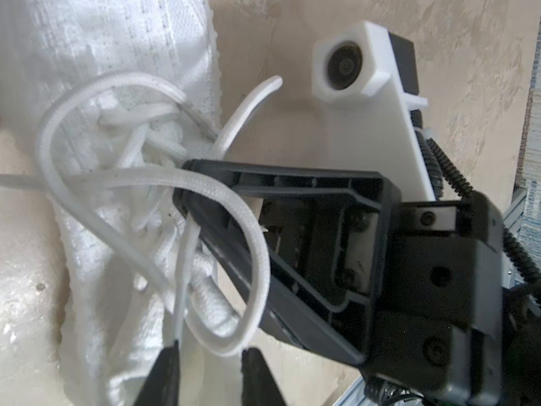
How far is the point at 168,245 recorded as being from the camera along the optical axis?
0.121 m

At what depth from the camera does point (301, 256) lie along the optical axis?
148 mm

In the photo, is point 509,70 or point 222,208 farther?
point 509,70

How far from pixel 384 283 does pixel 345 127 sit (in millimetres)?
75

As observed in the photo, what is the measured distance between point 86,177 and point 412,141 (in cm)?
13.7

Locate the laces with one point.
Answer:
(109,182)

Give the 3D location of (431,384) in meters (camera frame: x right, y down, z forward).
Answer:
(0.046, 0.049, 0.119)

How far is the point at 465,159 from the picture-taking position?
1.438 ft

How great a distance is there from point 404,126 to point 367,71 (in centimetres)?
2.8

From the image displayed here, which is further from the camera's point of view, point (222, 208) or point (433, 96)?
point (433, 96)

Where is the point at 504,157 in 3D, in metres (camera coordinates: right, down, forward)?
(0.308, -0.061, 0.532)

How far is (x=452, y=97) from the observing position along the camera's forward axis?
375mm

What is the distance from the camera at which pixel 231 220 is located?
0.114 metres

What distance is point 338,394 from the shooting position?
38.4cm

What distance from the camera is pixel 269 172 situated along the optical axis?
0.123m

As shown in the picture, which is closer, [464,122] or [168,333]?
[168,333]

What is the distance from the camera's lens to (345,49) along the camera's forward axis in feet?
0.566

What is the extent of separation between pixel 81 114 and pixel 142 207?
0.036 m
